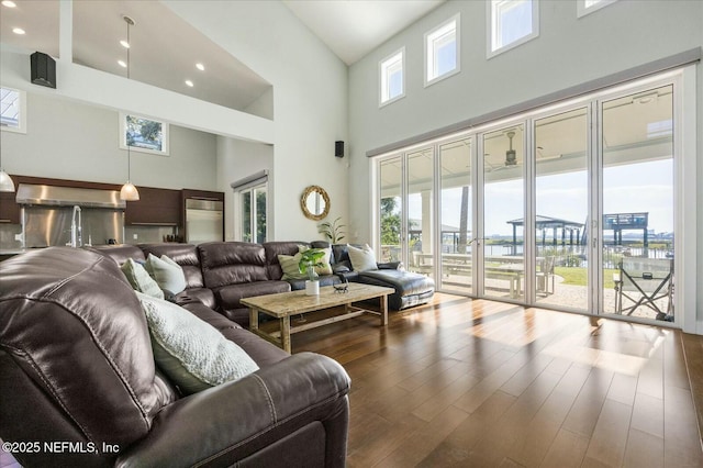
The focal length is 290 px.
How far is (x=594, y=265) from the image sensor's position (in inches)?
141

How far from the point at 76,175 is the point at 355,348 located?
748 centimetres

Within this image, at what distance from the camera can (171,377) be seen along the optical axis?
0.91 meters

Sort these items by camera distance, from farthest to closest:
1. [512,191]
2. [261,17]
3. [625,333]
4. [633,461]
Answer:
[261,17] > [512,191] > [625,333] > [633,461]

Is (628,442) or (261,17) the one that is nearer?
(628,442)

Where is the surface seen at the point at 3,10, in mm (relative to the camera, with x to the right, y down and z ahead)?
(-5540, -3562, 4695)

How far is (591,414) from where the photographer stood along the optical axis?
5.57 feet

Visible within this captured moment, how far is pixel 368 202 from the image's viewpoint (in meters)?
6.31

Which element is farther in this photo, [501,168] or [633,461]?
[501,168]

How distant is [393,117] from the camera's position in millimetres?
5773

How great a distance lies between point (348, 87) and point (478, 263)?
15.9 feet

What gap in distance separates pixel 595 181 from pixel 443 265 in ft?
7.86

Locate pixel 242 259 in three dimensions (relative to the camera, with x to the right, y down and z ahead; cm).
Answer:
(-148, 35, 399)

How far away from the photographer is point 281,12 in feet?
18.3

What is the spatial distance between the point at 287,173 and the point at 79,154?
15.8 feet

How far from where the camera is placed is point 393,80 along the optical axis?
19.6ft

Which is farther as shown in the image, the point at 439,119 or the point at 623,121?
the point at 439,119

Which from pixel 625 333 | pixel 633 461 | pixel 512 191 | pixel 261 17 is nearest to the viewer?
pixel 633 461

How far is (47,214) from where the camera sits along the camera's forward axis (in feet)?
19.5

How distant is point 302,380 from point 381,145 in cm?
560

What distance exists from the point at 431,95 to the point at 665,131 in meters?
3.08

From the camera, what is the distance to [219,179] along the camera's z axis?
8430 mm

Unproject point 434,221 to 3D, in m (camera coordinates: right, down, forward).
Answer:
(1.48, -0.23, 5.27)
